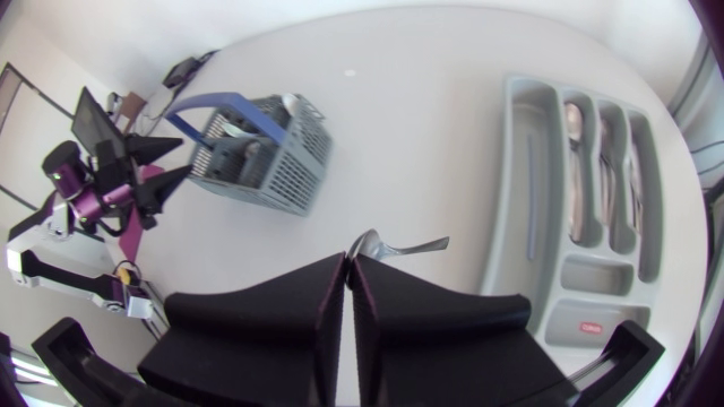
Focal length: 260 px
**How far is it from the surface at (x=463, y=69) over to the surface at (x=299, y=190), in centimetres?**
35.6 cm.

**Distance of the surface at (x=198, y=228) relative to the surface at (x=539, y=268), in centimetres?**
62.4 cm.

**The surface at (x=186, y=216) or the surface at (x=138, y=227): which one is farther away from the camera?**
The surface at (x=138, y=227).

**Identify the one closer to the camera: the surface at (x=539, y=268) or the surface at (x=468, y=117).**
The surface at (x=539, y=268).

**For the log: distance between the surface at (x=468, y=117) and the surface at (x=138, y=227), in centimetres?**
96.3 cm.

